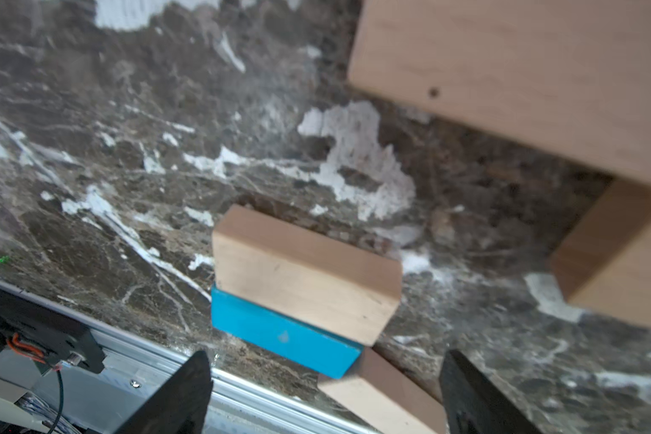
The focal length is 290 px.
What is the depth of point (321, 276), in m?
0.086
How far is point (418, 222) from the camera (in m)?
0.083
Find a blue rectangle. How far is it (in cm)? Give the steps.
Position in the image: (306, 345)
Endpoints: (211, 307), (352, 363)
Size in pixels = √((352 − 211)² + (363 − 307)²) = 152 px
Real size ≈ 5.9 cm
Depth = focal length × real size / size in pixels = 290 × 5.9 / 152 = 11.3 cm
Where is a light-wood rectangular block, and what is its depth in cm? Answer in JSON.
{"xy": [642, 263], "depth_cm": 5.6}
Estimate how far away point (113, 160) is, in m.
0.102
